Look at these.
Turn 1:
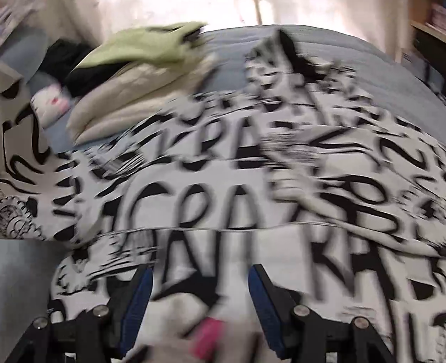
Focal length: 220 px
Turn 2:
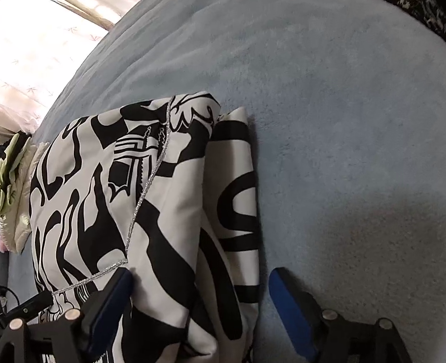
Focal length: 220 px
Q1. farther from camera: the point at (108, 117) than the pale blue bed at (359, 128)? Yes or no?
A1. yes

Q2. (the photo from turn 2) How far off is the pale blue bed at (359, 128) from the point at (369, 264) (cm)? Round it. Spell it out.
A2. eight centimetres

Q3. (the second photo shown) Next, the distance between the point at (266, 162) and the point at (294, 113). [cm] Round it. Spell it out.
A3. four centimetres

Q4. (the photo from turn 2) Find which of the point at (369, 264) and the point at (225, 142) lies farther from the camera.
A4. the point at (225, 142)

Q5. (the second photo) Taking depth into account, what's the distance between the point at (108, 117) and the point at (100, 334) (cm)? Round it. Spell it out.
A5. sixteen centimetres

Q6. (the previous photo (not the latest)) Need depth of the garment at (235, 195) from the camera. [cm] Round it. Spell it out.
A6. twenty-four centimetres

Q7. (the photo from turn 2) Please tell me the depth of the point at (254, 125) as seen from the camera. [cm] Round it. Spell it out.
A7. fifteen centimetres

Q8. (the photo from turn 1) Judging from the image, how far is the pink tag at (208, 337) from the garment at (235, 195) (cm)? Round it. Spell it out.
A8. fifteen centimetres

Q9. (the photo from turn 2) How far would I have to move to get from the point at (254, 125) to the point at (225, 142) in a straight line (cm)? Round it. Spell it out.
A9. three centimetres

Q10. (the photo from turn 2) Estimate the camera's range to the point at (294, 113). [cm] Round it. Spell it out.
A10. fourteen centimetres

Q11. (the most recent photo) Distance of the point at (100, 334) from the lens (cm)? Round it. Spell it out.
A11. five centimetres

